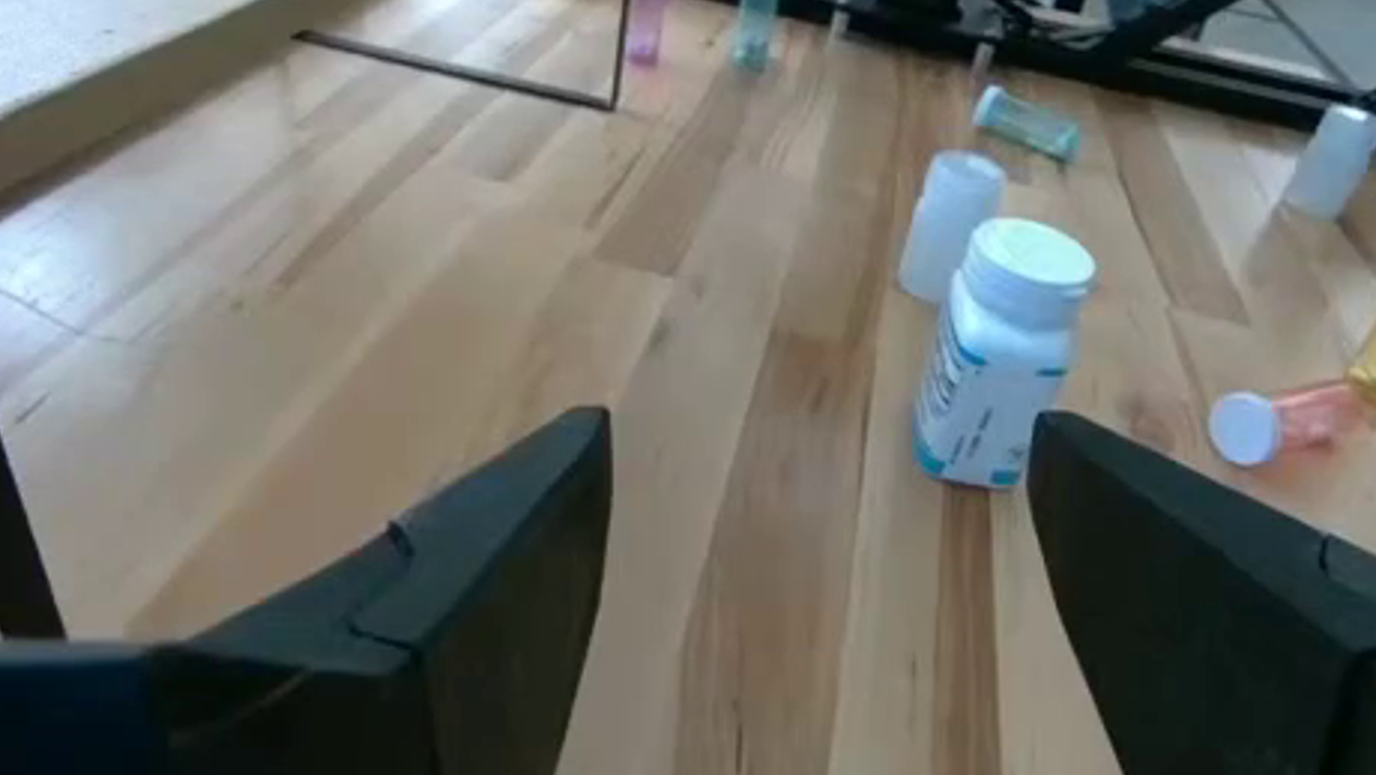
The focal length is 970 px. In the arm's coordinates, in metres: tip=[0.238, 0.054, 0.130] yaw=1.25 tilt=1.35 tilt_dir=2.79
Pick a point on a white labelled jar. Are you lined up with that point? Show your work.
White labelled jar: at (1000, 354)
Spot straight below the gripper: below the picture
Offset right in the picture ≈ 0.081 m
Offset up in the picture ≈ 0.161 m
Picture right, in the arm's axes = (cos(yaw), sin(yaw)) = (cos(1.25), sin(1.25)) = (0.315, 0.949)
Picture up, in the arm's axes = (-sin(yaw), cos(yaw)) = (-0.949, 0.315)
Move = offset right * picture right + offset up * picture up = 0.081 * (0.315, 0.949) + 0.161 * (-0.949, 0.315) = (-0.127, 0.128) m
Goal = tip + move = (0.238, 0.054) + (-0.127, 0.128) = (0.111, 0.182) m
Distance to move = sqrt((-0.127)^2 + 0.128^2) = 0.180 m
Lined up (within 0.02 m)? 0.180 >= 0.02, so no
